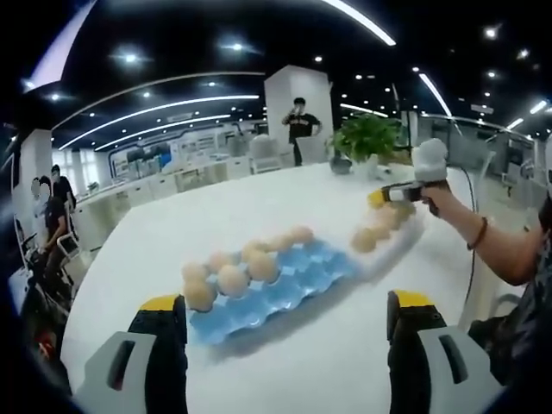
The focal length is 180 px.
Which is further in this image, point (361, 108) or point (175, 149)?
point (175, 149)

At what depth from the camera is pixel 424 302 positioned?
70mm

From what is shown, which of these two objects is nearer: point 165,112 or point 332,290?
point 332,290

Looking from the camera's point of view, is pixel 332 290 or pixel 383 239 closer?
pixel 332 290

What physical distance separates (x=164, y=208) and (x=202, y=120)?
512.8 cm

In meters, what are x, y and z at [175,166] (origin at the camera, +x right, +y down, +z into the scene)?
(-1.686, -0.685, 2.458)

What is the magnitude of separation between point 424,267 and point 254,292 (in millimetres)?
287

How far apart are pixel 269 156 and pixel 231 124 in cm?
285.4

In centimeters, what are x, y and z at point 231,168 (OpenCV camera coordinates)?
(-80.3, -64.0, 272.6)

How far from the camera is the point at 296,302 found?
197 millimetres

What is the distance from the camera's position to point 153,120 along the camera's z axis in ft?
12.829

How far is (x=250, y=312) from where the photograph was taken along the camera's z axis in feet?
0.636

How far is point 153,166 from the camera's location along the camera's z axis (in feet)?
14.044

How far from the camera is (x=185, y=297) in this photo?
0.185m

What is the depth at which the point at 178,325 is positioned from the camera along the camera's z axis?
0.071 m

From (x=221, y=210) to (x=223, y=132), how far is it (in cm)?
527.9

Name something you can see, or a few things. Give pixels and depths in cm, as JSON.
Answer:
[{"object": "white tray", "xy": [393, 246], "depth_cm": 27.5}, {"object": "table", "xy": [216, 216], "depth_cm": 56.3}, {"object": "potted green plant", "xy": [369, 139], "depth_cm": 72.9}, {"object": "blue egg tray", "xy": [285, 289], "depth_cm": 22.2}]

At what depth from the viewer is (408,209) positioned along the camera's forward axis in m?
0.360
